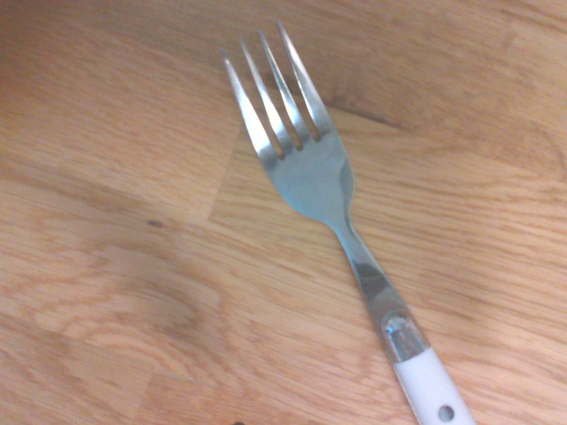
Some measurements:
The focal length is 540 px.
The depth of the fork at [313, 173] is 0.177 meters.
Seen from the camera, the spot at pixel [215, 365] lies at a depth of 0.173 meters.
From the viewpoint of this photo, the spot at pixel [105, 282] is 0.174 meters away.
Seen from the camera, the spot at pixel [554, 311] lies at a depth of 0.175 meters.
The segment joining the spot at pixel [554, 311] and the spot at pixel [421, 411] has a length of 0.055 meters.
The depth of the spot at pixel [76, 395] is 0.172 meters.
